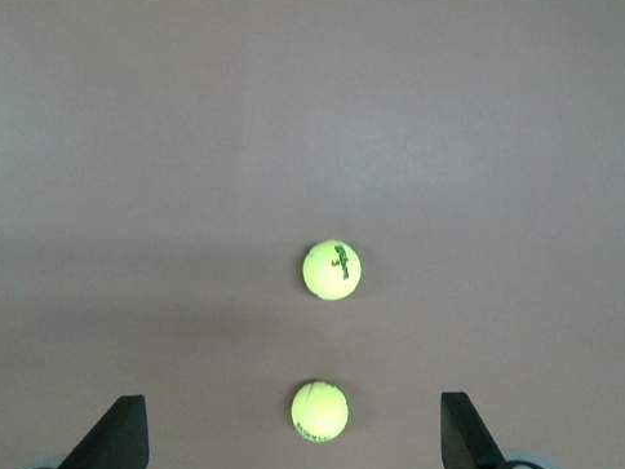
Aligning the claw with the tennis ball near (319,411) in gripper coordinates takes 0.6 centimetres right and 20.5 centimetres down.
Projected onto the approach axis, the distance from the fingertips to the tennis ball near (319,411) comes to 38.7 centimetres.
